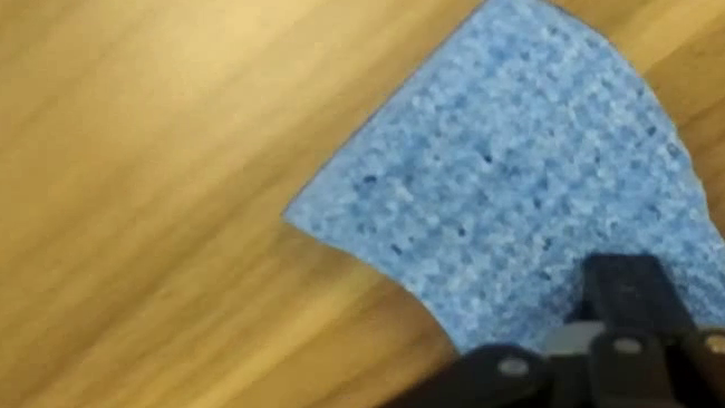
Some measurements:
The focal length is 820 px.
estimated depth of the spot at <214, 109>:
18.2 centimetres.
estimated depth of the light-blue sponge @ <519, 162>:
16.6 centimetres.
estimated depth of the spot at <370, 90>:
17.8 centimetres.
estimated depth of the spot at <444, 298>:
17.2 centimetres.
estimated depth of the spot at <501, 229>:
16.9 centimetres.
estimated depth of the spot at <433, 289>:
17.2 centimetres.
